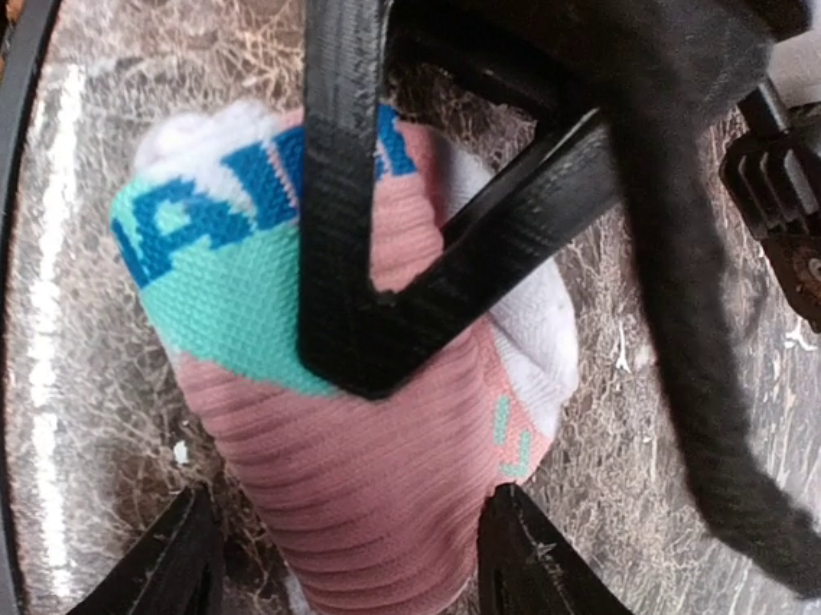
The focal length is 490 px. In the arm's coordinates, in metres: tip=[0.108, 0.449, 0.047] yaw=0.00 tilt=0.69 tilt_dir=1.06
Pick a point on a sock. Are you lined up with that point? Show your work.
Sock: pixel (368, 491)
Spot straight below the gripper: (352, 513)
Error right in the image ~ 0.000 m
Error up in the image ~ 0.006 m
Image right, in the arm's axes = (cos(yaw), sin(yaw)) = (cos(0.00), sin(0.00)) = (1.000, 0.000)
Image up, in the arm's axes = (-sin(yaw), cos(yaw)) = (0.000, 1.000)
Move = error right * image right + error up * image up = 0.000 * (1.000, 0.000) + 0.006 * (0.000, 1.000) = (0.000, 0.006) m
New position = tip + move = (0.108, 0.449) + (0.000, 0.006) = (0.108, 0.455) m
Length of the move = sqrt(0.000**2 + 0.006**2) = 0.006 m
Lined up (within 0.02 m)? 0.006 < 0.02, so yes
